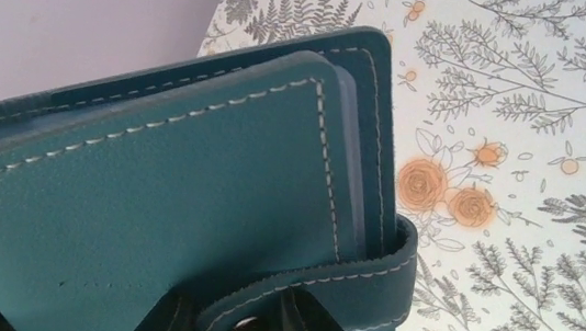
When pixel 51,196 and pixel 89,43 are compared by camera distance, the farther is pixel 89,43.
The camera's distance to pixel 550,127 comes out to 32.2 cm.
Pixel 199,244 lies at roughly 8.2 cm from the camera.
The camera is separated from pixel 235,159 by 7.4 cm.
The depth of pixel 503,285 is 32.9 cm.
From the viewpoint of this photo, pixel 82,267 is 8.0 cm away.
Between pixel 89,43 and pixel 235,159, the distance is 54.3 cm.
The vector from pixel 550,127 to pixel 503,285 has a length of 10.7 cm.
